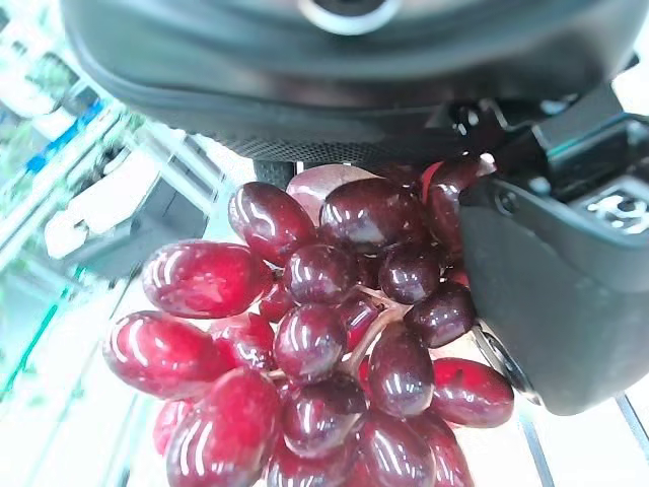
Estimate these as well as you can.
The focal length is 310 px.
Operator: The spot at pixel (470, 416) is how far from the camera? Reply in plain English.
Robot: The camera's distance to the spot at pixel (470, 416) comes out to 8.6cm.
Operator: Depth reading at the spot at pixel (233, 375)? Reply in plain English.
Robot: The estimated depth of the spot at pixel (233, 375) from the camera is 7.5cm.
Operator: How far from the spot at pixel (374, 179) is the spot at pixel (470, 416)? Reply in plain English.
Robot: The spot at pixel (470, 416) and the spot at pixel (374, 179) sit about 7.1cm from each other.
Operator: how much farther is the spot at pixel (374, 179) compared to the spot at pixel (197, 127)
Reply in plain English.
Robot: Behind the spot at pixel (197, 127), at a greater camera distance, sits the spot at pixel (374, 179), by 2.3cm.
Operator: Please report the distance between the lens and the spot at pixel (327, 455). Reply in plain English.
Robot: The image puts the spot at pixel (327, 455) at a depth of 7.6cm.
